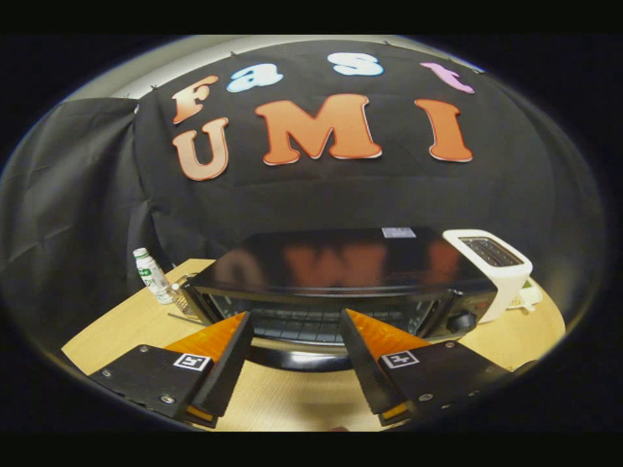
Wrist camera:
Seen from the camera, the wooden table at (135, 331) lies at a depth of 34.5 cm.
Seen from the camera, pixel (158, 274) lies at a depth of 48.0 cm.
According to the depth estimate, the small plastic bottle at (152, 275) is 46.0 cm from the camera.
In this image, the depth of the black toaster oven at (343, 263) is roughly 30.0 cm.
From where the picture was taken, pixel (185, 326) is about 39.8 cm away.
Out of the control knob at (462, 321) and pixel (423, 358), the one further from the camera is the control knob at (462, 321).
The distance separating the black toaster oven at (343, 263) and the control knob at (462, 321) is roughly 19.4 cm.
